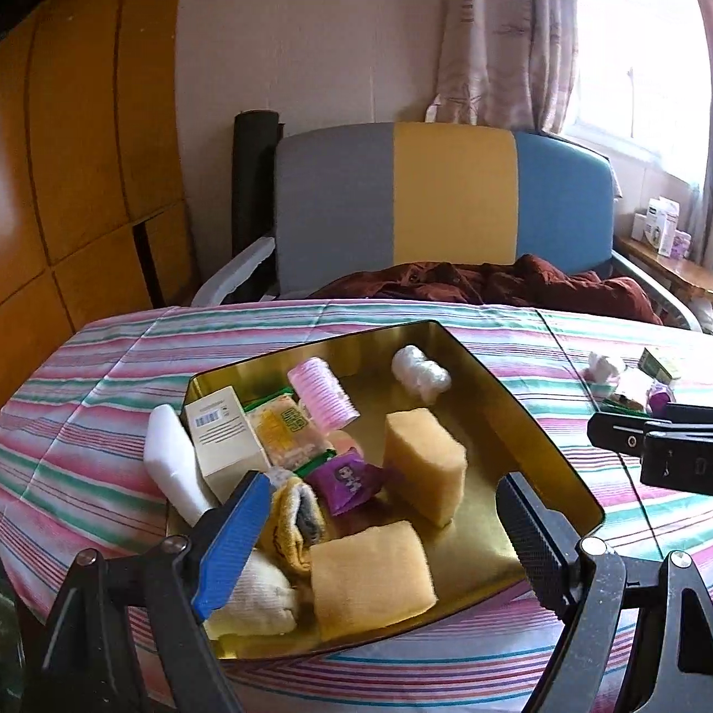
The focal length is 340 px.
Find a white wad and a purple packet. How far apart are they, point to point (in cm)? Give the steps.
White wad: pixel (421, 371), depth ≈ 32.0 cm
Purple packet: pixel (349, 484), depth ≈ 22.8 cm
Gap across the image ≈ 10.1 cm
Depth gap = 32.0 - 22.8 = 9.2 cm
Straight-line distance = sqrt(gap across the image^2 + depth gap^2) = sqrt(10.1^2 + 9.2^2) = 13.7 cm
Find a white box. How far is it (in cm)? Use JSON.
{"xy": [225, 438], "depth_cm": 24.2}
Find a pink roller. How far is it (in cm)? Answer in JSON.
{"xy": [324, 391], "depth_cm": 28.6}
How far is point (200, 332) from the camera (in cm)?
48.7
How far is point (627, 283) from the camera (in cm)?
55.2
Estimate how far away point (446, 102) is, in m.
0.870
